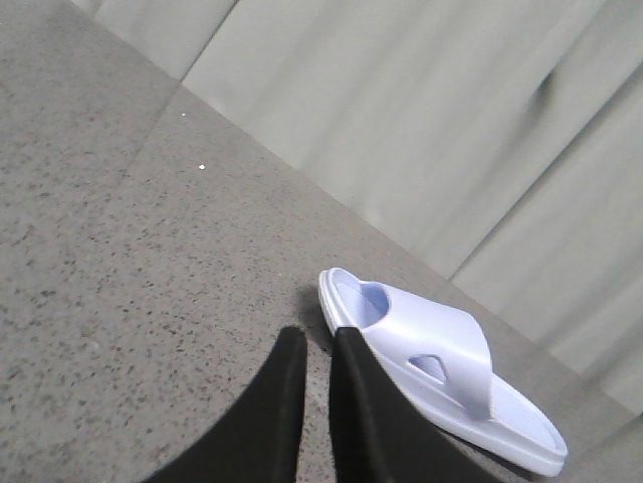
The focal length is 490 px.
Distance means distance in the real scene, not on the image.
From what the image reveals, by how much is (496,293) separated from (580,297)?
0.122m

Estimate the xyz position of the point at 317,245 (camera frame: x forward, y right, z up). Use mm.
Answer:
(480, -4, -23)

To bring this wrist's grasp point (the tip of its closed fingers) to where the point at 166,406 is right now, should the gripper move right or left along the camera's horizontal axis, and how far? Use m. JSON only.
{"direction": "left", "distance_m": 0.066}

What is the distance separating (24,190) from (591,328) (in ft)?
2.435

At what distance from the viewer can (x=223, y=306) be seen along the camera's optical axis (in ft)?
0.972

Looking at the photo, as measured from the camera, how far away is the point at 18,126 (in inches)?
12.11

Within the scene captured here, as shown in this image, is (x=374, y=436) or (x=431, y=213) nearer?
(x=374, y=436)

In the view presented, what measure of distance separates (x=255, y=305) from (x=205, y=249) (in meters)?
0.053

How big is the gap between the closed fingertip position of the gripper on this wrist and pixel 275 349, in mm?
20

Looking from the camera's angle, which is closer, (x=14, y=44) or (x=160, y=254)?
(x=160, y=254)

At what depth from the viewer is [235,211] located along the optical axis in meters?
0.416

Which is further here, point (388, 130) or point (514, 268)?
point (514, 268)

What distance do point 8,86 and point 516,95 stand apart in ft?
1.738

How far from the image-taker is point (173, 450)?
0.198 m

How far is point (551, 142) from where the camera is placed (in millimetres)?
630

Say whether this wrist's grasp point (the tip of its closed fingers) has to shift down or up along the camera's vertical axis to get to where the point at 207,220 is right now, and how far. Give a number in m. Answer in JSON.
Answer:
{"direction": "up", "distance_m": 0.034}

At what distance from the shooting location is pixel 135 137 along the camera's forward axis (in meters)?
0.406

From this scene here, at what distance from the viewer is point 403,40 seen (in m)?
0.594

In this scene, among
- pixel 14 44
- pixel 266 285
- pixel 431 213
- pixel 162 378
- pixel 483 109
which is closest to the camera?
pixel 162 378

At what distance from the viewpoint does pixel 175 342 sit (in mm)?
246

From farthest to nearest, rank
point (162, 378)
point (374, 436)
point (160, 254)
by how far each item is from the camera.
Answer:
point (160, 254) > point (162, 378) > point (374, 436)

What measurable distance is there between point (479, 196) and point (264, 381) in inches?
24.16

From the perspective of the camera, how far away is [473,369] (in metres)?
0.323

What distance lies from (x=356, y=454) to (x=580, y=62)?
2.109 ft

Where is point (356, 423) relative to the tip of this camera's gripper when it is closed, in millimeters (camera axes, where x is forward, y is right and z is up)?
(-39, 6, 2)

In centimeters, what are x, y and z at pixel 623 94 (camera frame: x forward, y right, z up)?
(60.8, 36.6, 15.5)

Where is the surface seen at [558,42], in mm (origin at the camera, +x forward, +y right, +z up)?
(588, 277, 210)
